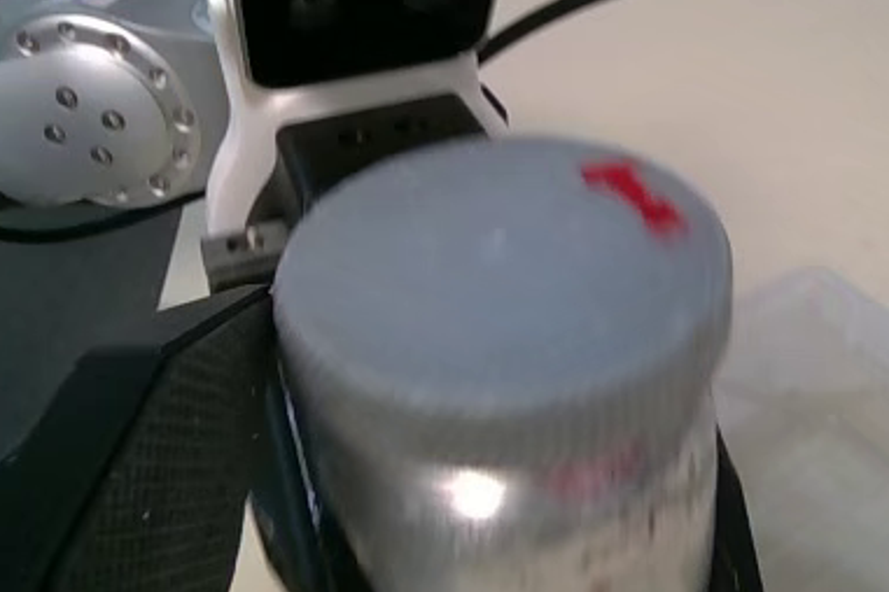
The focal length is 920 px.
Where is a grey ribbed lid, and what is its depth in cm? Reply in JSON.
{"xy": [493, 299], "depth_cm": 8.9}
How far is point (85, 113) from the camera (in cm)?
23.1
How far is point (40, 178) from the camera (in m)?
0.244
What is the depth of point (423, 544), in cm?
9.0
